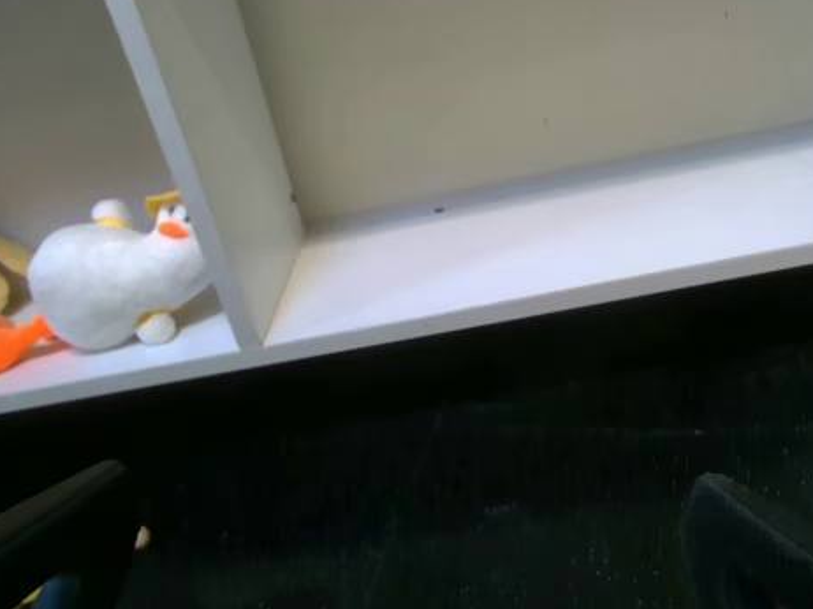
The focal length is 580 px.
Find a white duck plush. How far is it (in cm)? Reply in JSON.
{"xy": [115, 277], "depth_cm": 33.3}
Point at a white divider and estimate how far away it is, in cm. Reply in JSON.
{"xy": [176, 18], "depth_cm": 28.6}
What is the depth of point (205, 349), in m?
0.332
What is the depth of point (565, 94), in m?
0.450
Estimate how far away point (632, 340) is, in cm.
39.7
